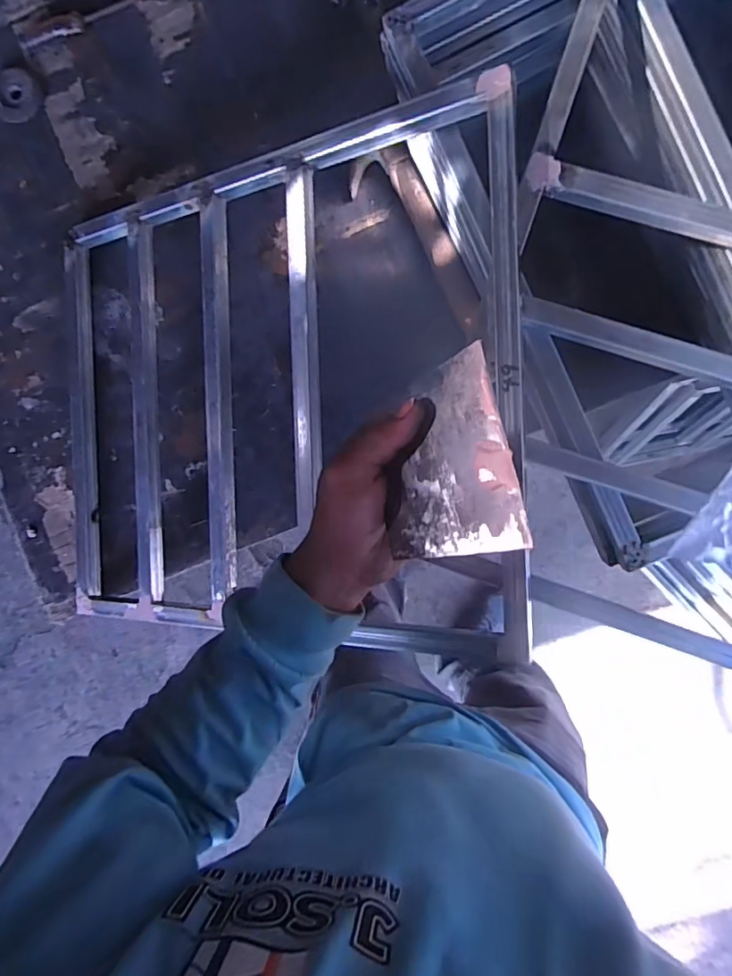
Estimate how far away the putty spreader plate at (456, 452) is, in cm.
31.2
